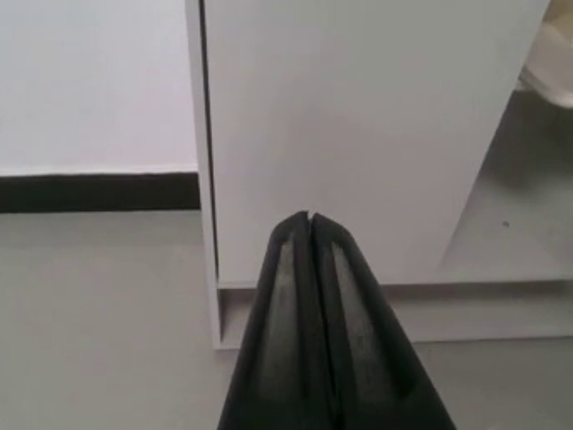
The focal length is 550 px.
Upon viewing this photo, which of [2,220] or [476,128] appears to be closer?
[476,128]

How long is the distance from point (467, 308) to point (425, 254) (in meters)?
0.219

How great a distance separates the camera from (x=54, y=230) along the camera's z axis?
863 millimetres

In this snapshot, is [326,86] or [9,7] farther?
[9,7]

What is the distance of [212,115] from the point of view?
1.578 ft

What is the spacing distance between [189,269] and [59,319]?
0.201m

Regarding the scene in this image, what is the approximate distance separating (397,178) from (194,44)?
9.58 inches

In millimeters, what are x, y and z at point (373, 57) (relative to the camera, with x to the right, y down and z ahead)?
(71, -129, 464)

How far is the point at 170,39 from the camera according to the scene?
0.730m

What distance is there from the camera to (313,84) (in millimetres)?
474

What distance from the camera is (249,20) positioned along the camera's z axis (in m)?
0.428

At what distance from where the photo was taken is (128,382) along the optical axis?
2.329ft

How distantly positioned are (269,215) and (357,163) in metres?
0.102

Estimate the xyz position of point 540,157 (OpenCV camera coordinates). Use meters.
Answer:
(0.381, -0.087, 0.847)

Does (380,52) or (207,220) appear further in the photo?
(207,220)

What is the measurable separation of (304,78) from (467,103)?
0.153 metres

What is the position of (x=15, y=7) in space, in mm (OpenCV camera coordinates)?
(-340, -260, 685)

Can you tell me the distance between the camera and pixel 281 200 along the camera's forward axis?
56.0 cm

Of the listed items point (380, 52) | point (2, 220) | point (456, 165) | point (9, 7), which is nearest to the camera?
point (380, 52)

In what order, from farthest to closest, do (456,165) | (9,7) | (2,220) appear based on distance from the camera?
(2,220) → (9,7) → (456,165)

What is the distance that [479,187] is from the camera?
2.609 feet

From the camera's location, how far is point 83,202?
879 millimetres

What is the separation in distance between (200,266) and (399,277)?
32.0 centimetres
